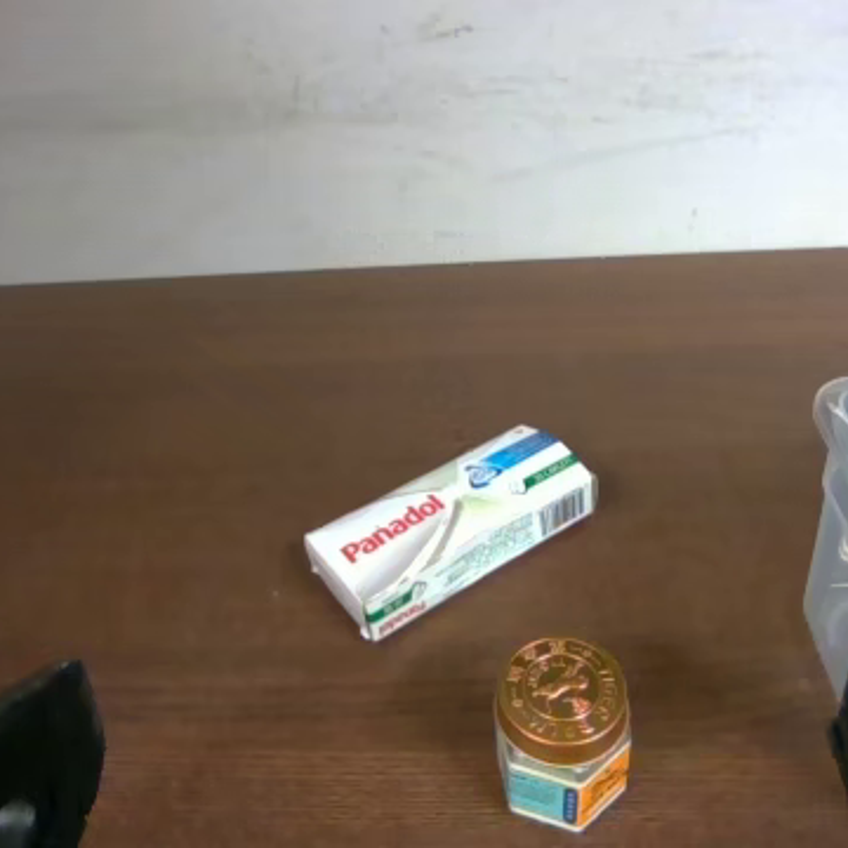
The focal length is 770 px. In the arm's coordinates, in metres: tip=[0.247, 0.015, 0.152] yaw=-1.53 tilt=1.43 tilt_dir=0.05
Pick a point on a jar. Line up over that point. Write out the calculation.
Jar: at (559, 696)
Going straight down, the gripper lands: below the picture
Gap right in the picture ~ 0.019 m
Gap up in the picture ~ 0.080 m
Picture right, in the arm's axes = (cos(yaw), sin(yaw)) = (cos(-1.53), sin(-1.53)) = (0.041, -0.999)
Picture up, in the arm's axes = (-sin(yaw), cos(yaw)) = (0.999, 0.041)
Move = gap right * picture right + gap up * picture up = 0.019 * (0.041, -0.999) + 0.080 * (0.999, 0.041) = (0.081, -0.016) m
Target = tip + move = (0.247, 0.015) + (0.081, -0.016) = (0.328, -0.001) m
Distance to move = sqrt(0.081**2 + (-0.016)**2) = 0.083 m
Already lined up (within 0.02 m)? 0.083 >= 0.02, so no
